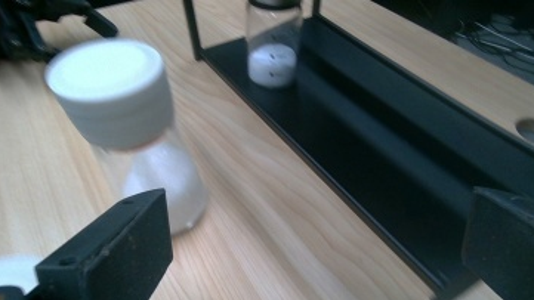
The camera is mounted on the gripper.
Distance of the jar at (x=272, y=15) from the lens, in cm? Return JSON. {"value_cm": 30.8}
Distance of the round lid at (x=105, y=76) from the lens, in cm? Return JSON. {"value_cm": 15.9}
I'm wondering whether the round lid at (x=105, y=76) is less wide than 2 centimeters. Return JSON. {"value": false}
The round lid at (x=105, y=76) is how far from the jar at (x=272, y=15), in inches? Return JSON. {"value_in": 7.8}
